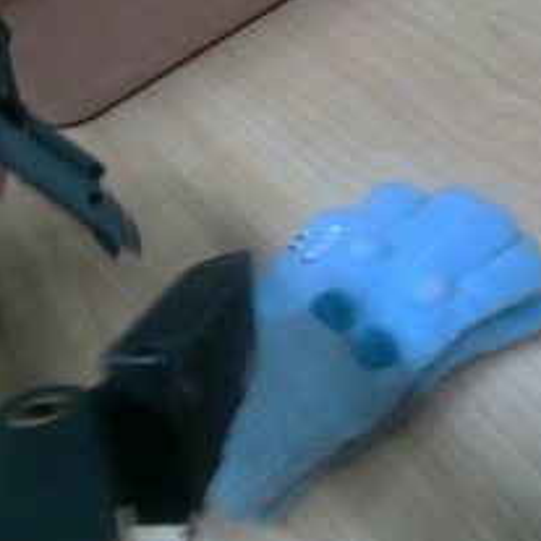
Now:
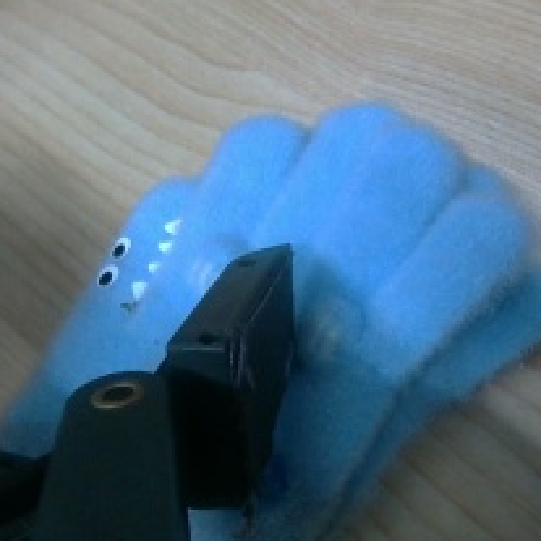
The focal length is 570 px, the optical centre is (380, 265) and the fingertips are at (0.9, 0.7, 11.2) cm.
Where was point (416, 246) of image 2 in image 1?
[486, 263]
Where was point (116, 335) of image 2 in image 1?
[293, 274]
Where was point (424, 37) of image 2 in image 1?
[501, 152]
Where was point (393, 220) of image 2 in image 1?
[469, 245]
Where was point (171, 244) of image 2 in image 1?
[333, 237]
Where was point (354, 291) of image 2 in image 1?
[447, 276]
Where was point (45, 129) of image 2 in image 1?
[250, 162]
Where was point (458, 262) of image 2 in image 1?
[510, 276]
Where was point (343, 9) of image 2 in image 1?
[453, 126]
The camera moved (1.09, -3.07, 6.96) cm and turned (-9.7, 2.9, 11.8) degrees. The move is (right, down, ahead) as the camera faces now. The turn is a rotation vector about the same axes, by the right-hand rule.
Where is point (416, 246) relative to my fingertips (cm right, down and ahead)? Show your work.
Match in image 1: (486, 263)
Lens distortion: small
Without the rotation = (486, 263) rotated by (9.7, -2.9, -11.8) degrees = (446, 148)
Parallax in y = 148 - 246 = -98 px
Pixels from centre = 148 - 265 = -117 px
Depth = (focal length * move down - pixels from centre * move ahead) / parallax = (570 * (-3.07) - (-117) * 6.96) / (-98) = (-1749.9 - (-814.32)) / (-98) = -935.58 / (-98) = 9.5 cm
Right of the camera = (x - centre x) * depth / focal length = (416 - 380) * 9.5 / 570 = 0.6 cm
Down from the camera = (y - centre y) * depth / focal length = (246 - 265) * 9.5 / 570 = -0.3 cm
Offset = (right, down, depth) - fingertips = (0.6, -0.3, 9.5) - (0.9, 0.7, 11.2) = (-0.3, -1.0, -1.7) cm
Is that point where the fingertips would close? maybe
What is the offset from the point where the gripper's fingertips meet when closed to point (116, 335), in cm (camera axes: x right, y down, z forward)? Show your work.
Match in image 1: (293, 274)
Lens distortion: small
Without the rotation = (293, 274) rotated by (9.7, -2.9, -11.8) degrees = (256, 198)
Parallax in x = 256 - 116 = 140 px
Pixels from centre = 256 - 380 = -124 px
Depth = (focal length * move right - pixels from centre * move ahead) / parallax = (570 * 1.09 - (-124) * 6.96) / 140 = (621.3 - (-863.04)) / 140 = 1484.34 / 140 = 10.6 cm
Right of the camera = (x - centre x) * depth / focal length = (116 - 380) * 10.6 / 570 = -4.9 cm
Down from the camera = (y - centre y) * depth / focal length = (335 - 265) * 10.6 / 570 = 1.3 cm
Offset = (right, down, depth) - fingertips = (-4.9, 1.3, 10.6) - (0.9, 0.7, 11.2) = (-5.8, 0.6, -0.6) cm
Is that point where the fingertips would close? no
